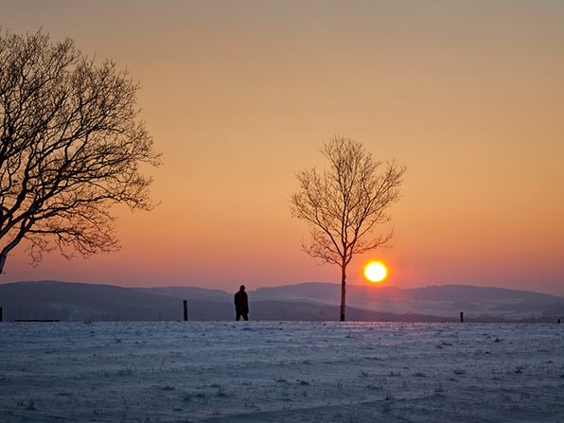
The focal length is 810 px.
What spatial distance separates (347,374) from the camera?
16932 mm

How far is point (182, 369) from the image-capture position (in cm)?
1658

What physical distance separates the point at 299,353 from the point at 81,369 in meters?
6.13

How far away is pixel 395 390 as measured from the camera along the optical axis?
15.1 m

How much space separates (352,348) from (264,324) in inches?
509

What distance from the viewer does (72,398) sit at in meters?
13.1

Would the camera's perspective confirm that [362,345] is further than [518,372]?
Yes

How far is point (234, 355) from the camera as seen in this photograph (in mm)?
19273

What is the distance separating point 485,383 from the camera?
16504mm

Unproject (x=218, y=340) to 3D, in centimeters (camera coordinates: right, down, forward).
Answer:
(-186, 374, 2333)

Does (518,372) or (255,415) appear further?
(518,372)

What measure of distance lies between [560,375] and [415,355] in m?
4.02

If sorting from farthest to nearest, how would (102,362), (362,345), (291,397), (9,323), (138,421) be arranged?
(9,323) > (362,345) > (102,362) > (291,397) > (138,421)

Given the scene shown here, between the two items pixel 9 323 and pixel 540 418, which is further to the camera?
pixel 9 323

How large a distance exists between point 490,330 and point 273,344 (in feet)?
47.2

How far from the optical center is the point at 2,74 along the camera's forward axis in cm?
4024

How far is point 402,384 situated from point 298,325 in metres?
19.0

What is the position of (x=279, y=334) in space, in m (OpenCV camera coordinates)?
(-0.08, 4.05, 26.51)

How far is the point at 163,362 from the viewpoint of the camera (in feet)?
57.4

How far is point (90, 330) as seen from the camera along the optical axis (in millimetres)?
25428

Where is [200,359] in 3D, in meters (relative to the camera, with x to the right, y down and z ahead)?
(-1.88, 3.38, 18.41)

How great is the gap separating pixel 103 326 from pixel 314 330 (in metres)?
7.64

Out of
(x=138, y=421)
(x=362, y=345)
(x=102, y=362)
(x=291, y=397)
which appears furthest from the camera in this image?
(x=362, y=345)
